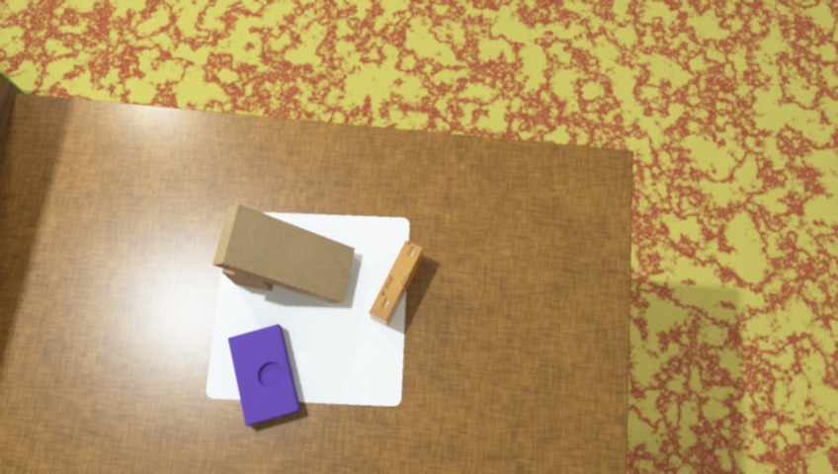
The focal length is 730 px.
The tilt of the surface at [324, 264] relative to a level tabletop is 40 degrees.
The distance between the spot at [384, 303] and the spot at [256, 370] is 22 cm.
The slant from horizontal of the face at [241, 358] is 0 degrees.
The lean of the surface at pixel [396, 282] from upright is 89 degrees.
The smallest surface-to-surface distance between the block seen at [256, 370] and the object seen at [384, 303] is 14 cm.
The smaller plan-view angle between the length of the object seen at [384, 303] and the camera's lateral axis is 64 degrees.
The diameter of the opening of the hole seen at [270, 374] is 4 cm.
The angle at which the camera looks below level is 73 degrees.
